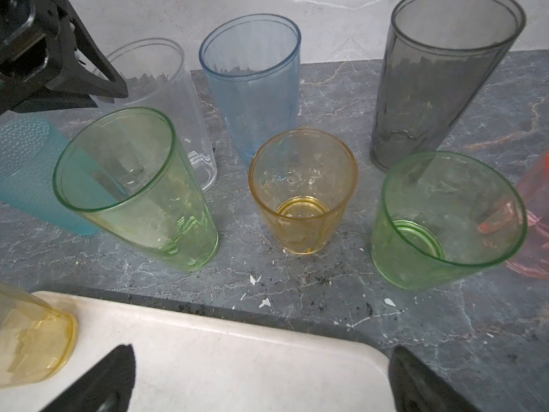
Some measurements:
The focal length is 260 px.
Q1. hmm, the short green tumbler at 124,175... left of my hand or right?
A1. left

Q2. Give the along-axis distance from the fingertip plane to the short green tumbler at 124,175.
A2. 135 mm

